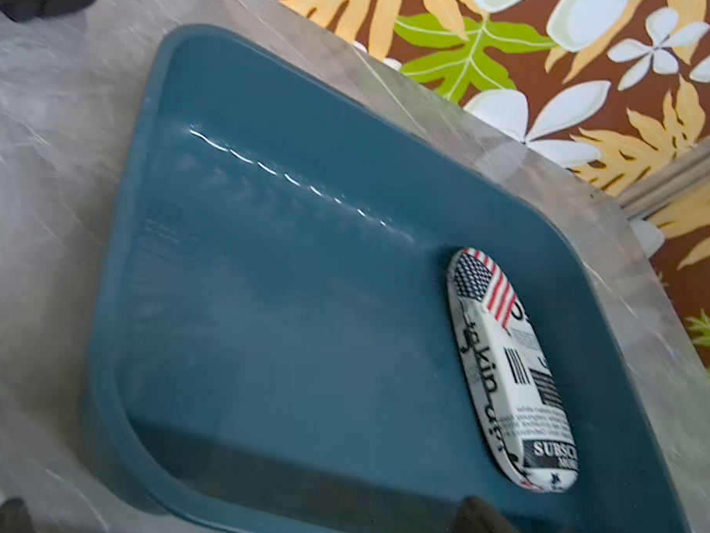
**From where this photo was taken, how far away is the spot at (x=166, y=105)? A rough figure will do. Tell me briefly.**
It's roughly 293 mm from the lens.

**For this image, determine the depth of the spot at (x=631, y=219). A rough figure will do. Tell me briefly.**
Close to 892 mm.

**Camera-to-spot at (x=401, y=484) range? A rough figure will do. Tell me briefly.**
The depth is 311 mm.

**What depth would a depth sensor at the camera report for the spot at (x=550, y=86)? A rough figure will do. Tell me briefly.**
The spot at (x=550, y=86) sits about 701 mm away.

